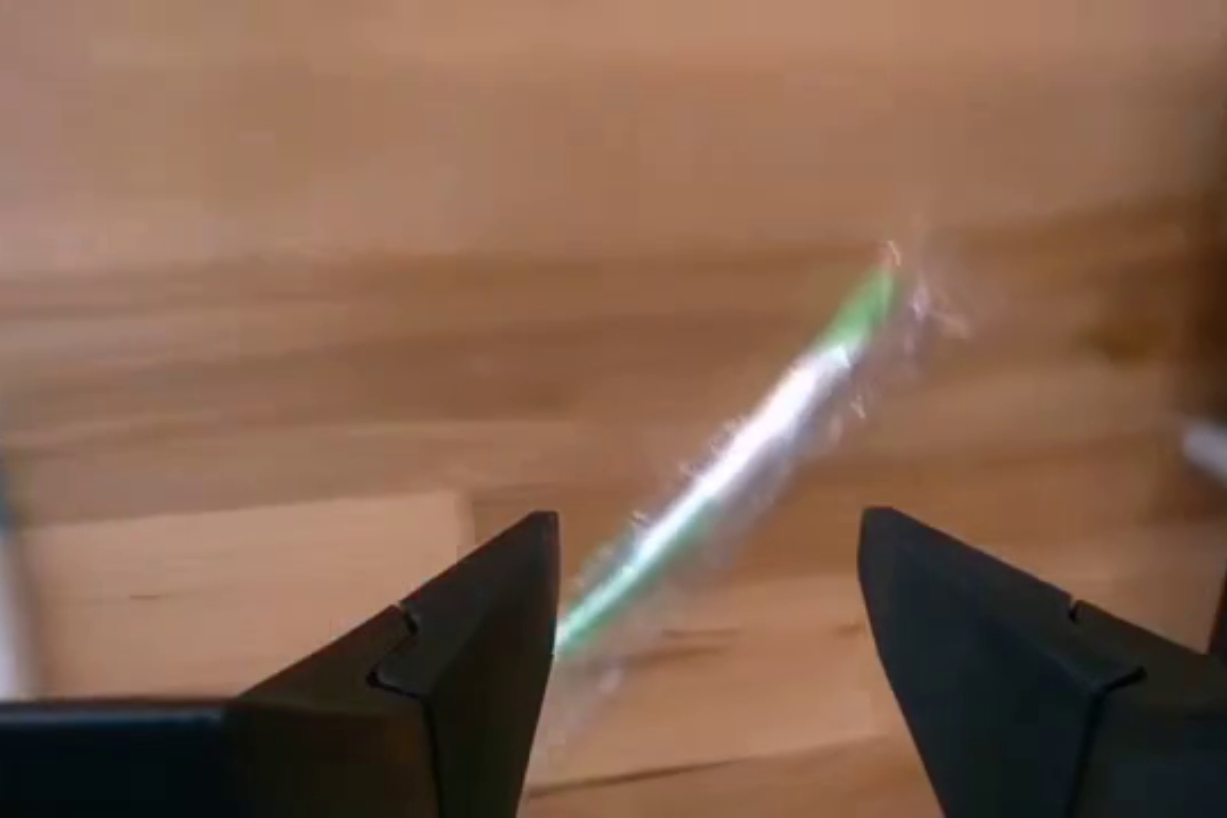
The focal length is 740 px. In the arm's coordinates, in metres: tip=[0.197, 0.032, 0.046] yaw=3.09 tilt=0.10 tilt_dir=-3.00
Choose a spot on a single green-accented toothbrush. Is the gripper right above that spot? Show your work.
Single green-accented toothbrush: pixel (741, 464)
Going straight down, the gripper lands at: (676, 407)
Gap right in the image ≈ 0.016 m
Gap up in the image ≈ -0.014 m
Image right, in the arm's axes = (cos(yaw), sin(yaw)) = (cos(3.09), sin(3.09)) = (-0.999, 0.052)
Image up, in the arm's axes = (-sin(yaw), cos(yaw)) = (-0.052, -0.999)
Move = gap right × image right + gap up × image up = 0.016 × (-0.999, 0.052) + (-0.014) × (-0.052, -0.999) = (-0.015, 0.015) m
Goal = tip + move = (0.197, 0.032) + (-0.015, 0.015) = (0.182, 0.047) m
Distance to move = √((-0.015)² + 0.015²) = 0.021 m
Lined up (within 0.02 m)? 0.021 ≥ 0.02, so no
